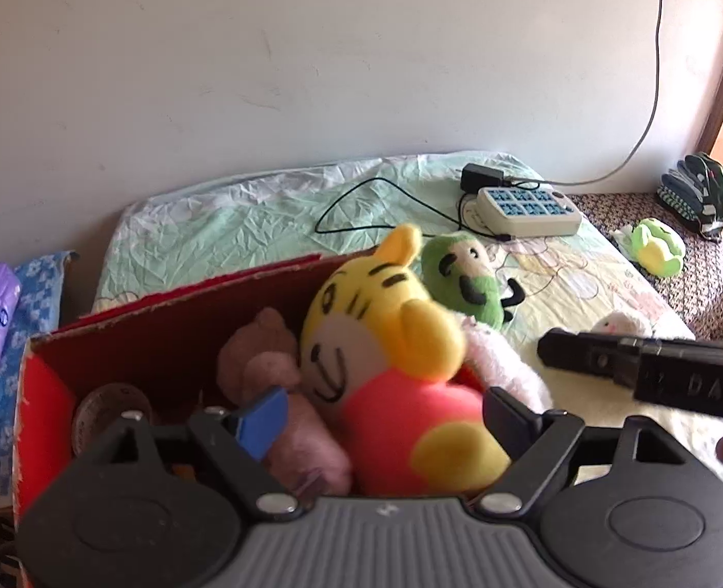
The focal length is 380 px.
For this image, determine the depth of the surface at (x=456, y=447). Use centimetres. About 14.6 cm from the camera.
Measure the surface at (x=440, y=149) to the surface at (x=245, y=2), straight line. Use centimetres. Somewhere around 45.2 cm.
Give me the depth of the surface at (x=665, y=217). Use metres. 0.892 m or so.
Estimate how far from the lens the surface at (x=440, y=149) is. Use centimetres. Close to 69.5 cm.
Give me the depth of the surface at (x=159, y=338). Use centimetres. It's about 24.8 cm away.
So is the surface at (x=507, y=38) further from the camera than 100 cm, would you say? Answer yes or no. No
